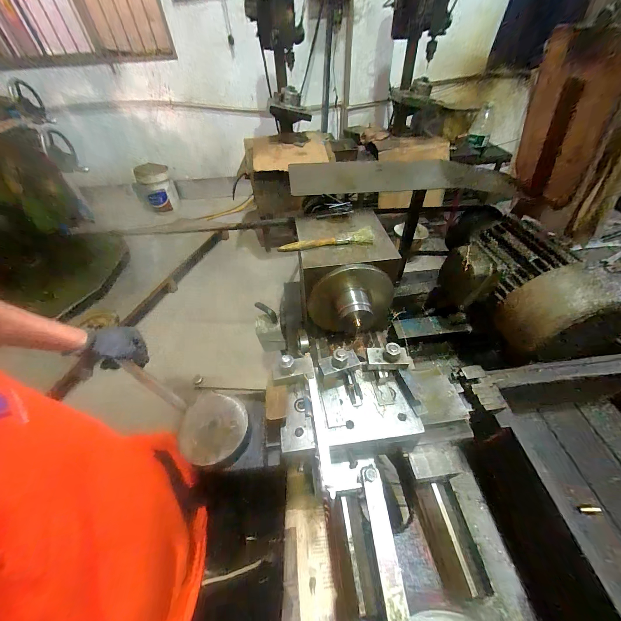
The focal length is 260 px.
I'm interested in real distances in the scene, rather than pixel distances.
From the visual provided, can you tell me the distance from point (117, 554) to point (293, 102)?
2.147 metres

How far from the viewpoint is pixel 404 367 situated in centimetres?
34.9

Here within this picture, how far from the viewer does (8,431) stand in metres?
0.177

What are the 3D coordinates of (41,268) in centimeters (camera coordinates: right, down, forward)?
(-166.0, -25.8, 161.6)

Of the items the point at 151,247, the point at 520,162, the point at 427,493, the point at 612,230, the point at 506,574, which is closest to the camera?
the point at 427,493

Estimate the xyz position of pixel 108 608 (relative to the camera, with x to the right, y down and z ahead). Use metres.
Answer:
(-0.161, 0.237, 0.209)

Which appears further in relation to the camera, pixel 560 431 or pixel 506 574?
pixel 560 431

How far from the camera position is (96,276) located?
5.858ft

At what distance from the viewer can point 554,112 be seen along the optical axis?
1.797 ft

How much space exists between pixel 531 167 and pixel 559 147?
0.068 metres

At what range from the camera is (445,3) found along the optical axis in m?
1.369

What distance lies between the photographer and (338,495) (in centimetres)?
34.0

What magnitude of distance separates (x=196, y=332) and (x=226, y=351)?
0.855 ft

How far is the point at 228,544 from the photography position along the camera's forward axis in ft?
1.518

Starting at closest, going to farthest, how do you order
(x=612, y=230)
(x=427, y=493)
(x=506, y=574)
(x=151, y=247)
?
(x=427, y=493)
(x=506, y=574)
(x=612, y=230)
(x=151, y=247)

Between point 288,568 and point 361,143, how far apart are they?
87.98 inches

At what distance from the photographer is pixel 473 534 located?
0.407 meters

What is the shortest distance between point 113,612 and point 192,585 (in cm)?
18.1

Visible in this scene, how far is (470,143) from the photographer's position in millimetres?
2224

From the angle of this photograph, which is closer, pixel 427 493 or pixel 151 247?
pixel 427 493

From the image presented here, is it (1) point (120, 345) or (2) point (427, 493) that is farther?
(1) point (120, 345)

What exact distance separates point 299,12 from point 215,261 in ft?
5.187

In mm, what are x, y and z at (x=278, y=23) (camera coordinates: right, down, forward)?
(-183, -1645, 1501)
